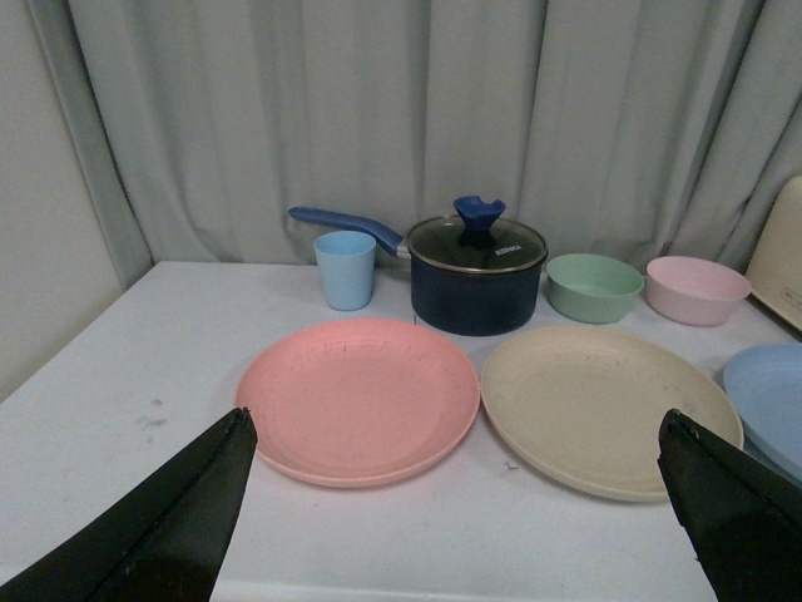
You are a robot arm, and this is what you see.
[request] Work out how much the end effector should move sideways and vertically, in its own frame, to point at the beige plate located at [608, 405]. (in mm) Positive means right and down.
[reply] [+191, +249]
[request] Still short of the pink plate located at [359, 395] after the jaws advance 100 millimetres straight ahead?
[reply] Yes.
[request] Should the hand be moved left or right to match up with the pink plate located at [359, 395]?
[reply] left
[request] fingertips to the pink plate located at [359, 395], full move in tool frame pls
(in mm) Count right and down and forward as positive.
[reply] [-49, +250, +305]
